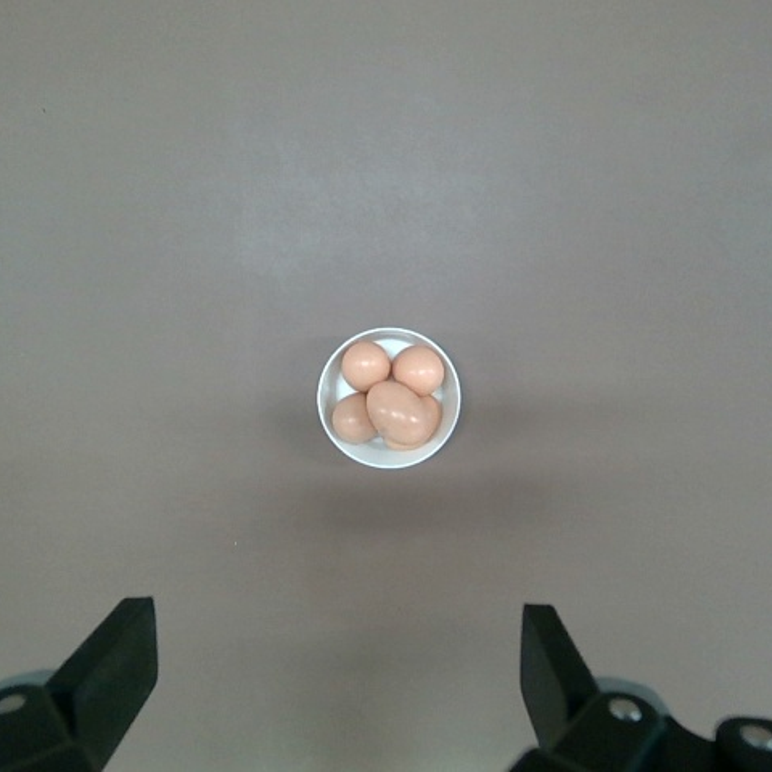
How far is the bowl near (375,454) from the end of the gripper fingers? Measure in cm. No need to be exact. 37 cm.
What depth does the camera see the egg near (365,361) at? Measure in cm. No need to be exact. Roughly 50 cm.
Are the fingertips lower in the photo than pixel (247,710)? No.
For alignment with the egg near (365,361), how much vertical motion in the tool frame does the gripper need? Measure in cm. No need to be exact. About 4 cm up.
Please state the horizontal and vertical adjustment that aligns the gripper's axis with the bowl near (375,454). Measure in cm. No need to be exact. Shift 1 cm right and 4 cm down.
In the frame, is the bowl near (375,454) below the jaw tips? No.
